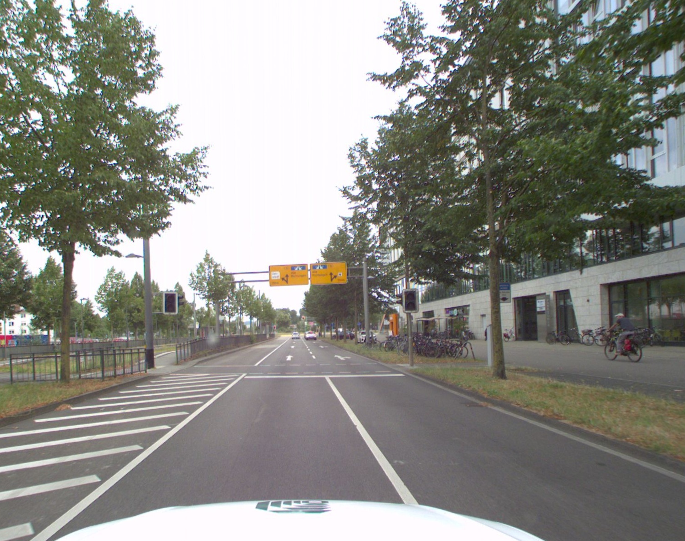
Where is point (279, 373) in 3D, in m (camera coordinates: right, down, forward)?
(-2.37, 3.75, 15.86)

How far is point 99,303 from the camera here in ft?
128

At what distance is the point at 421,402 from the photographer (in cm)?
946

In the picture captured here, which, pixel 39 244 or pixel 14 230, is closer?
pixel 14 230

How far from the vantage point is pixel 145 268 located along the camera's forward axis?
60.7ft

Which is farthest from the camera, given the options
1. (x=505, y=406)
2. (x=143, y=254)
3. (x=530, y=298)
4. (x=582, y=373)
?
(x=530, y=298)

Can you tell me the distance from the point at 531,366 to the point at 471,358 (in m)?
5.20

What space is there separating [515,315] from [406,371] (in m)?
26.6

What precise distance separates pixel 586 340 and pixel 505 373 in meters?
17.2

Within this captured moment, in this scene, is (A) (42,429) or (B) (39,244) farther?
(B) (39,244)

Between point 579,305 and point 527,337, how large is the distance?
25.9 feet

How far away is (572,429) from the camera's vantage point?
6.77 meters

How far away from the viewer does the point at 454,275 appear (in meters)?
21.6

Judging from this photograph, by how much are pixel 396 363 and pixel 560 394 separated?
443 inches

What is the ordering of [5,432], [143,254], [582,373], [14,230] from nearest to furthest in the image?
[5,432]
[14,230]
[582,373]
[143,254]

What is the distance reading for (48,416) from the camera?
7.57 meters

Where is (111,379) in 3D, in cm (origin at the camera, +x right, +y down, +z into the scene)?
(-708, 327, 1256)

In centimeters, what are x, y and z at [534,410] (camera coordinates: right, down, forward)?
(325, 242, 791)

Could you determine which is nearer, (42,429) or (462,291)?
(42,429)

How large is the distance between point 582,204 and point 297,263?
28368mm

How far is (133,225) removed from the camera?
34.6 feet

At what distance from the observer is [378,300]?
44.4m

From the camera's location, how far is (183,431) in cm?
650
